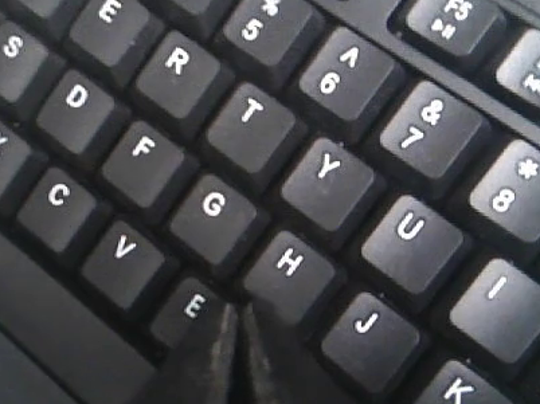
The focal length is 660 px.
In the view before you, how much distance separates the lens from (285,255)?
0.13 meters

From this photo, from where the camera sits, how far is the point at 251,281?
0.13m

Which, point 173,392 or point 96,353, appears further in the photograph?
point 96,353

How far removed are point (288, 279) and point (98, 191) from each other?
0.04m

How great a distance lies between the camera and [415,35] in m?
0.13

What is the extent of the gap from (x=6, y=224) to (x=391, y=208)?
3.26 inches

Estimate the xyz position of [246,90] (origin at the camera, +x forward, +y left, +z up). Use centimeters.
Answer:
(13.2, 0.5, 2.2)

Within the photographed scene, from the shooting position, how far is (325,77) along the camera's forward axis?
129 millimetres

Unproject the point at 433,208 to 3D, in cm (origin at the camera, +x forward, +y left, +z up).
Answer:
(12.5, -3.0, -0.1)

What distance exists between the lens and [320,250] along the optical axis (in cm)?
12.9

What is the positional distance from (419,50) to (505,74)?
16 mm

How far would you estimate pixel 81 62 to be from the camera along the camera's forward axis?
142 millimetres

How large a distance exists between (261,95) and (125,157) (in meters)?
0.03

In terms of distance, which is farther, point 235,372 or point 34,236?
point 34,236

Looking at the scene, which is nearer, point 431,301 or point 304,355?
point 304,355

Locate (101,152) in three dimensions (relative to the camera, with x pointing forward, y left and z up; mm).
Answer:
(138, 36, 10)

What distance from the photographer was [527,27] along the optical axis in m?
0.12

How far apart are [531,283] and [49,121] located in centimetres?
10.0

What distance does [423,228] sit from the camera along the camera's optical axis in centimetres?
12.4

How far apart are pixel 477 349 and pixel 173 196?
0.210 feet

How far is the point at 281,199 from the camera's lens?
0.424ft
